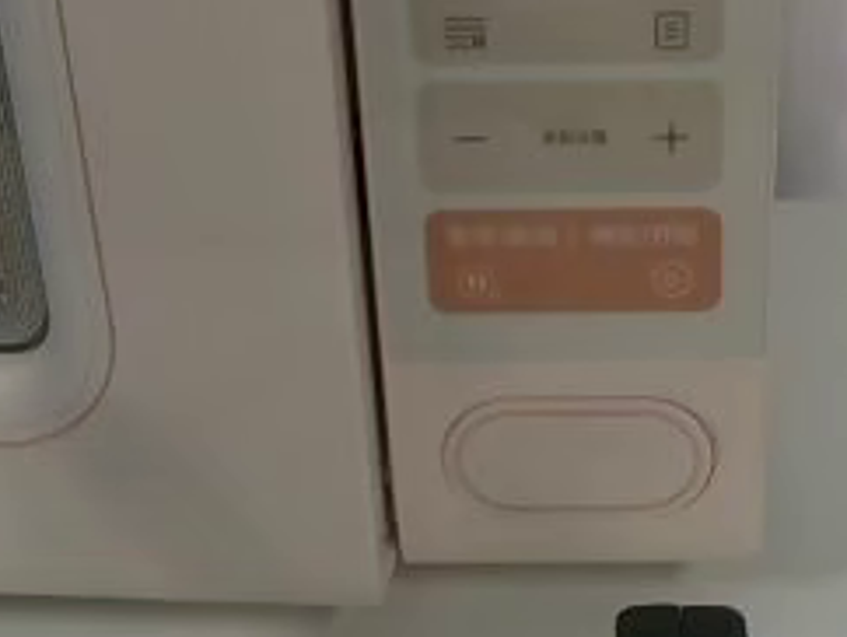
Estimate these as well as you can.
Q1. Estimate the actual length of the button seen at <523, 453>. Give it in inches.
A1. Estimated 2.2 in.

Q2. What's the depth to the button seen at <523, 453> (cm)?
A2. Its depth is about 29.0 cm.

